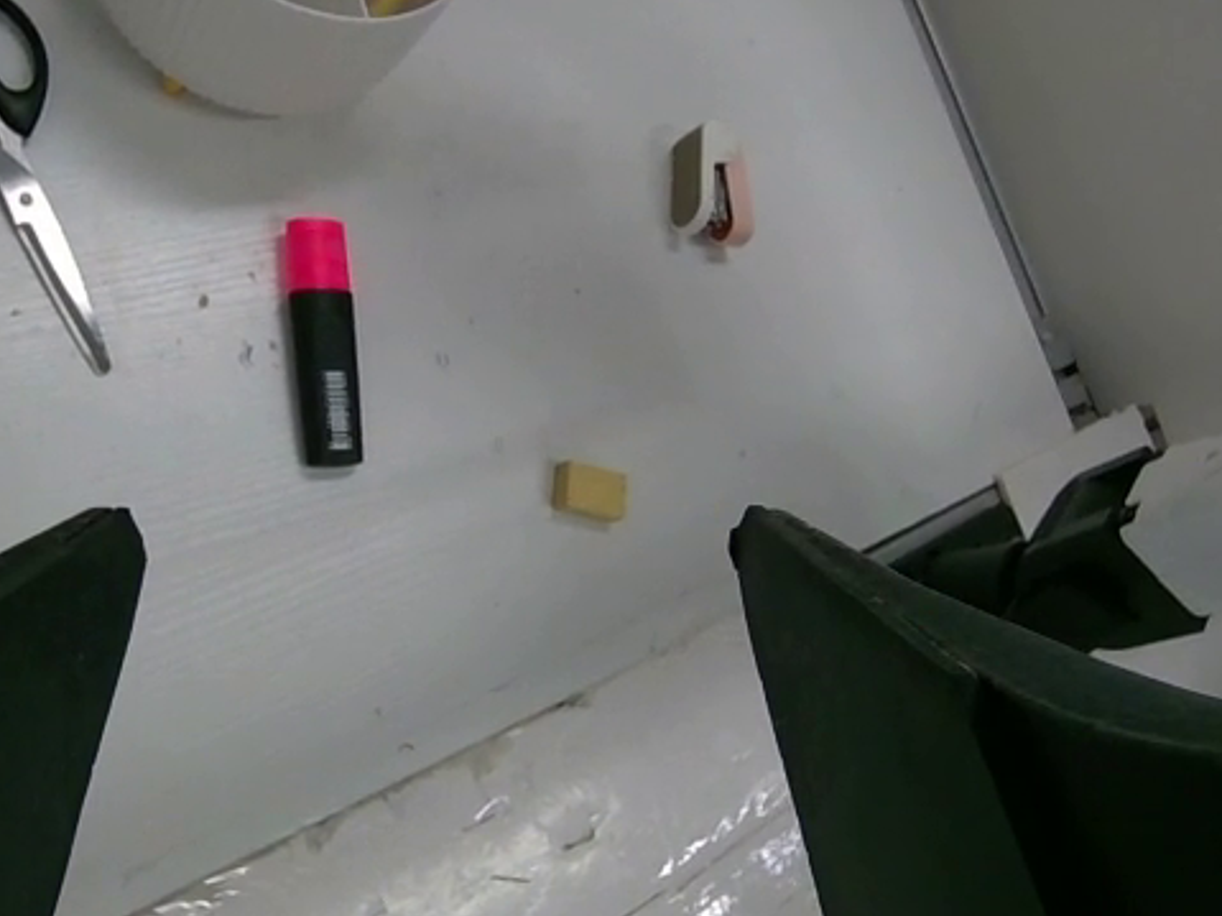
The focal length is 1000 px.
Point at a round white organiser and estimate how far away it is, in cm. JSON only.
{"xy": [284, 42], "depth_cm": 36.1}
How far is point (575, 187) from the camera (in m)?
0.52
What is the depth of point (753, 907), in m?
0.46
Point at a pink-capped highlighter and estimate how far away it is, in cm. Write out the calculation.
Location: (312, 246)
Endpoints: (313, 217), (334, 466)
Size in the image = √((334 - 313)² + (466 - 217)²) = 250 px
Real size ≈ 10.5 cm
Depth = focal length × real size / size in the image = 1000 × 10.5 / 250 = 42.0 cm
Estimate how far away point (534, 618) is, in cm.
44.2
